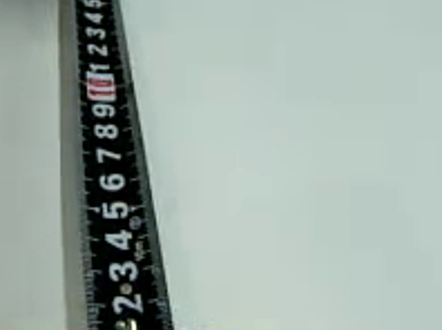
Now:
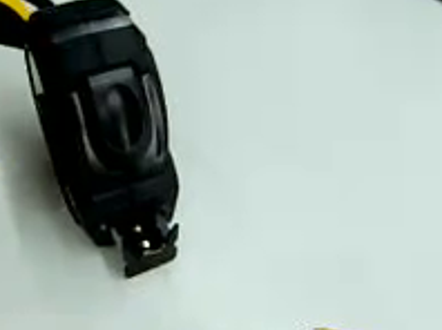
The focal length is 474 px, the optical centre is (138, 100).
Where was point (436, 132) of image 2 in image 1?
out of view
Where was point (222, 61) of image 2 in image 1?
out of view
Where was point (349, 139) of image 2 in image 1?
out of view
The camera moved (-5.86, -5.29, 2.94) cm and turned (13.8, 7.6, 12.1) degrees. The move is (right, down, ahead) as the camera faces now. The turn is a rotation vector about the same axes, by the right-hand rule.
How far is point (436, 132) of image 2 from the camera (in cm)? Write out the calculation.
Same point in image 1: out of view, so can't triangulate
Depth by eye ≈ 24.2 cm
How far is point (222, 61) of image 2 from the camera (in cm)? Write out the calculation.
Same point in image 1: out of view, so can't triangulate
Depth by eye ≈ 30.1 cm
